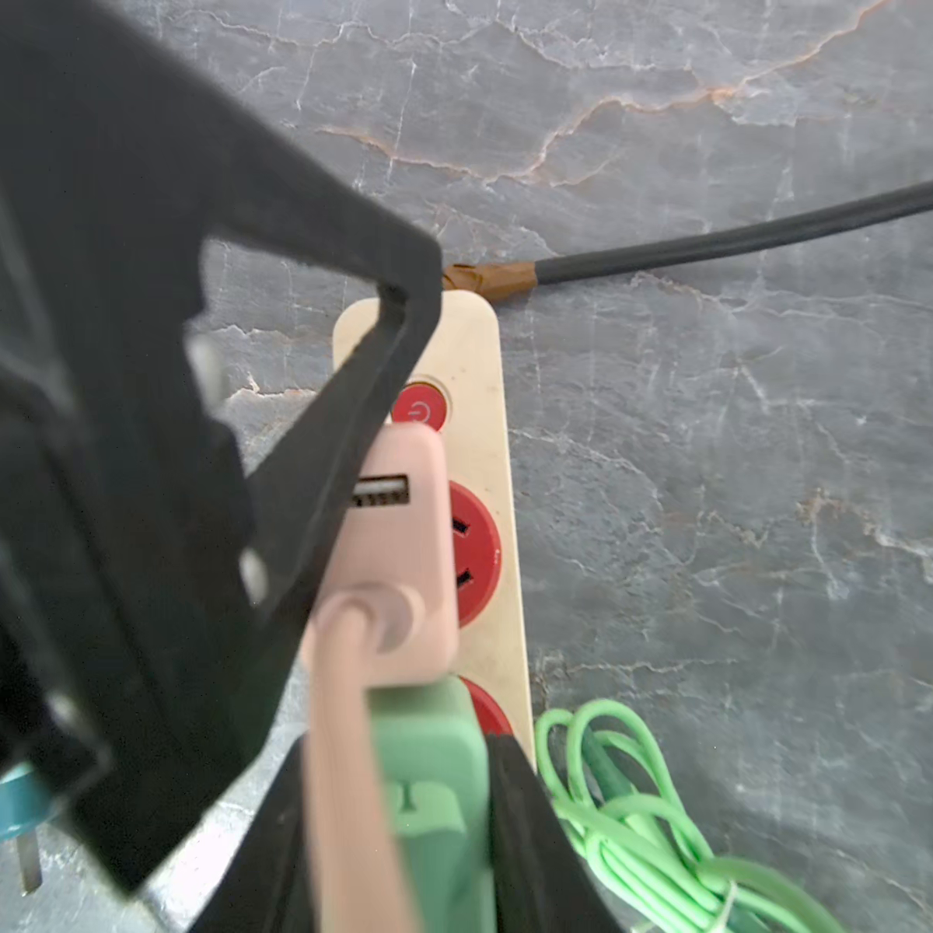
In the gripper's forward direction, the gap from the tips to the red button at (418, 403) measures 67 mm.
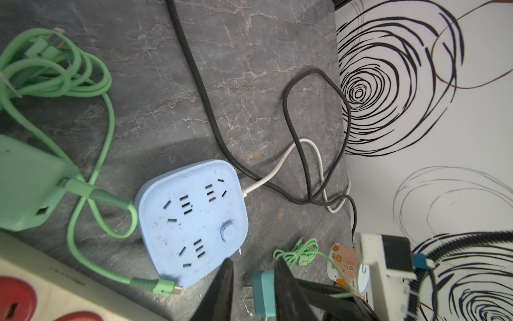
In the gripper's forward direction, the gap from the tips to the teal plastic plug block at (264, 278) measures 72 mm.
